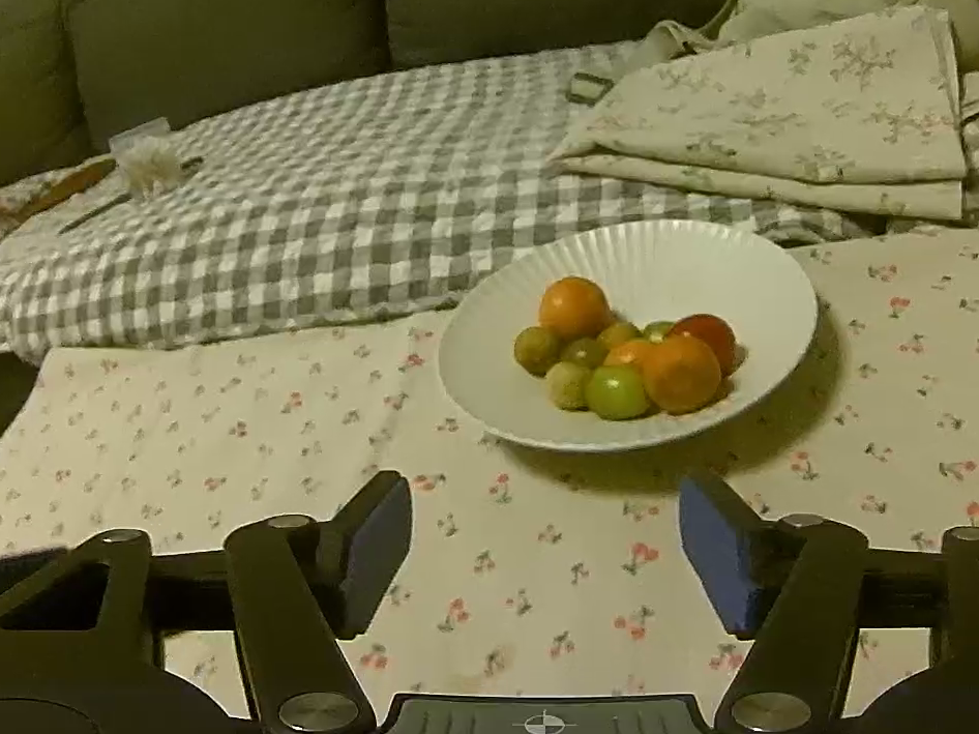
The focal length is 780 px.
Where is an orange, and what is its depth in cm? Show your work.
Position in the image: (680, 368)
Edge pixels: (644, 386), (717, 361)
Size in the image = √((717 − 644)² + (386 − 361)²) = 77 px
True size ≈ 3.7 cm
Depth = focal length × true size ÷ size in the image = 780 × 3.7 ÷ 77 = 37.5 cm
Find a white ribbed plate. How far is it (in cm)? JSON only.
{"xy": [657, 269], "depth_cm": 49.0}
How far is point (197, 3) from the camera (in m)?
1.026
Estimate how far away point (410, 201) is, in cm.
58.1
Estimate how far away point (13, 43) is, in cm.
108.6
